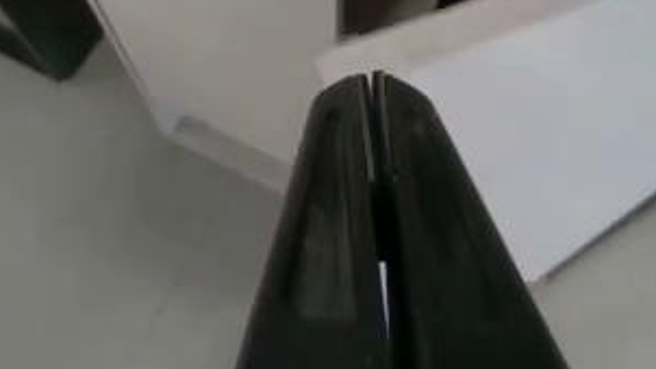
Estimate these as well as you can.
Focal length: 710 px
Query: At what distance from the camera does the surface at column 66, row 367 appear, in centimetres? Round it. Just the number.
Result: 107
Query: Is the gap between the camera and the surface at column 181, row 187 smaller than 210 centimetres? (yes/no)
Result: yes
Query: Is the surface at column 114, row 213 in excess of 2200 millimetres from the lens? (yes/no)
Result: no
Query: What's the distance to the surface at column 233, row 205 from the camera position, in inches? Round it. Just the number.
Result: 44
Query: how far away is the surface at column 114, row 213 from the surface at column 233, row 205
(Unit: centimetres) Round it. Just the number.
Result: 19
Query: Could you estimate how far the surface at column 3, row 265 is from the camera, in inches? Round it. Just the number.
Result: 44
